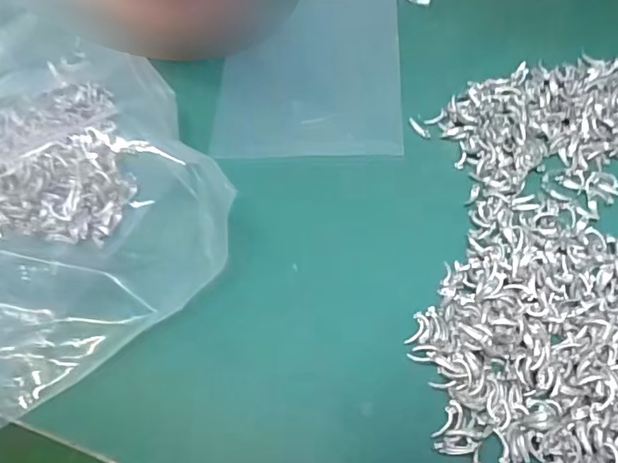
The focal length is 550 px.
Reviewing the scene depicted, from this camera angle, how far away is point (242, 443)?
35.1 cm

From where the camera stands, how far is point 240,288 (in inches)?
14.34

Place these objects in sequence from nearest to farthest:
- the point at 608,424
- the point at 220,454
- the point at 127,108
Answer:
the point at 608,424, the point at 220,454, the point at 127,108

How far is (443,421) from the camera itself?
31.1 centimetres

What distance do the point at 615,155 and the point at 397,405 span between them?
249 millimetres

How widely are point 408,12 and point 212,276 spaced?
0.311 meters

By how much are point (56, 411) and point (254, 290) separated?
0.141 meters

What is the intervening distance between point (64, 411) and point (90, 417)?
1.5 centimetres

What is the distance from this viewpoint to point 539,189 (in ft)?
1.274

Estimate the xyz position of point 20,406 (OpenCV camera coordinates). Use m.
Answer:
(-0.179, 0.110, 0.350)

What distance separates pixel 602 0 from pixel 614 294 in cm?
31.2

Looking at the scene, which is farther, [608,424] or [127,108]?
[127,108]

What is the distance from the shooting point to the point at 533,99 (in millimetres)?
429

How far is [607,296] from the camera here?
331 millimetres

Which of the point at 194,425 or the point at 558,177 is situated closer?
the point at 194,425

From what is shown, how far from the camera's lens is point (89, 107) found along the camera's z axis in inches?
18.31

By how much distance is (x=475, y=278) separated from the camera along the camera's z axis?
35.1 cm

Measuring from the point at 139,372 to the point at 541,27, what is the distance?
434 mm

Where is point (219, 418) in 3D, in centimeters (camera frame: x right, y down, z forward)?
(-5.7, 12.1, 35.3)

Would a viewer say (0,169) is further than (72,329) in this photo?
Yes

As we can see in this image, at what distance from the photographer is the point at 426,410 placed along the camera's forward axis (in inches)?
12.54

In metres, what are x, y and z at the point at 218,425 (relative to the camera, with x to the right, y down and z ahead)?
(-0.058, 0.126, 0.353)

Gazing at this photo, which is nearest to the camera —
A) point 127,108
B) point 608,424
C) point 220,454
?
point 608,424
